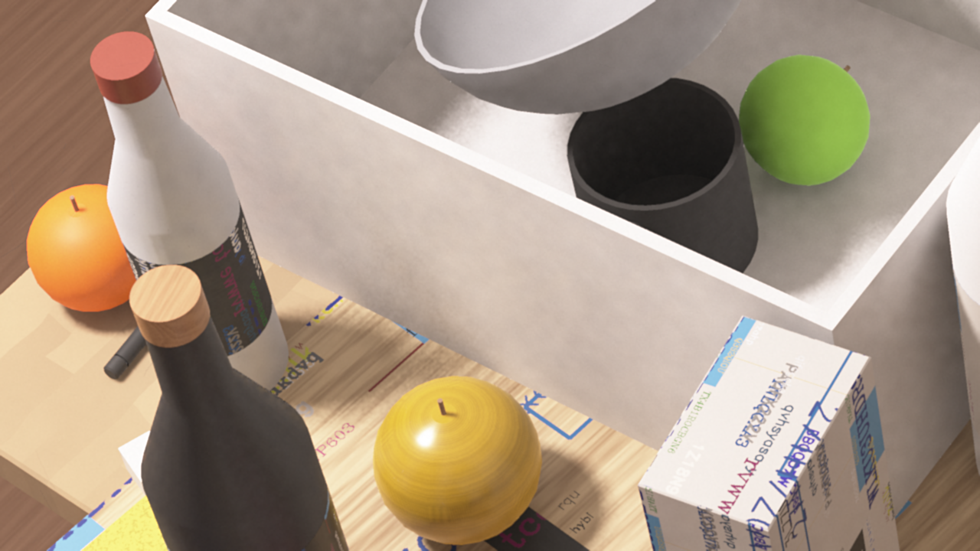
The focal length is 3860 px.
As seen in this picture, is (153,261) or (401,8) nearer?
(153,261)

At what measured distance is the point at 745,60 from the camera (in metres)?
2.021

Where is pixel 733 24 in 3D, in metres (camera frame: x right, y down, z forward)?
(0.128, -0.133, 2.039)

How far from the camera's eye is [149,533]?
1841 mm

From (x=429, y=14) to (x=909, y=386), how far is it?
33.2 centimetres

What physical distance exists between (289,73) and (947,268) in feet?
1.071

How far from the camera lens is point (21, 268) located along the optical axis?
9.550ft

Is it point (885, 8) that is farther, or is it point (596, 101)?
point (885, 8)

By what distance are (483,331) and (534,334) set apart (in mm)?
40

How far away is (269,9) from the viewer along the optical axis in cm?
195.0

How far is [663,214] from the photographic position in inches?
73.63

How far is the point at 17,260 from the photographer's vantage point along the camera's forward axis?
2917 mm

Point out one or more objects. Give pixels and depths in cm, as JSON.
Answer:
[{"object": "bottle", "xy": [184, 206], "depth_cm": 182.4}]

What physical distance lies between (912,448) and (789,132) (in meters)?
0.190

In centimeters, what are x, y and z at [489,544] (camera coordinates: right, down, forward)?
(0.0, 12.9, 185.5)

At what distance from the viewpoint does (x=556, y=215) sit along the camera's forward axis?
1.766 metres

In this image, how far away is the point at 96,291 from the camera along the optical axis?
195.5 cm

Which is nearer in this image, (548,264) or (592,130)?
(548,264)
